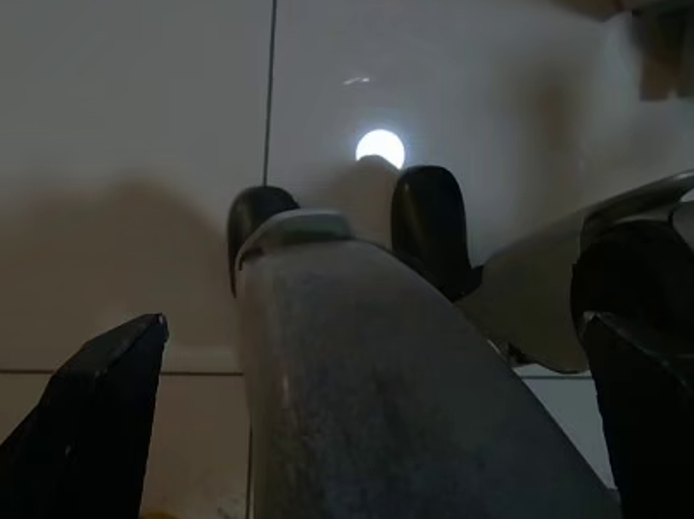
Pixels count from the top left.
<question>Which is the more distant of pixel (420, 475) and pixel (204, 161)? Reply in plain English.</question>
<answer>That would be pixel (204, 161).</answer>
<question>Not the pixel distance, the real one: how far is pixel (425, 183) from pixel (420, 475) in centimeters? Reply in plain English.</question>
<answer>They're about 51 cm apart.</answer>
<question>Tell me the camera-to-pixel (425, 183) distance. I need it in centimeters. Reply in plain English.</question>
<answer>Roughly 62 cm.</answer>
